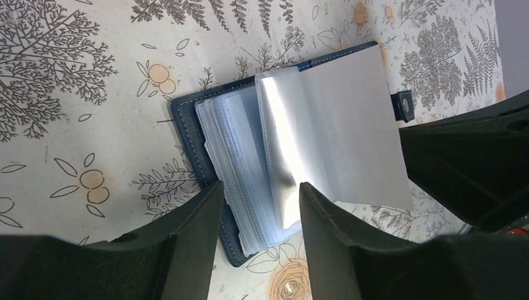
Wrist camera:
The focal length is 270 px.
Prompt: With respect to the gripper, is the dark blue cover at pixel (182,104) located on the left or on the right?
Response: left

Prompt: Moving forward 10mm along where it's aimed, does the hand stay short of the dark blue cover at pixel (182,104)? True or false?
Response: true

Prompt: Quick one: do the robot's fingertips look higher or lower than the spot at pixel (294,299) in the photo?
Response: higher

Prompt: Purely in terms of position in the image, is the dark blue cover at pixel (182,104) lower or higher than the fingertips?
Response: higher

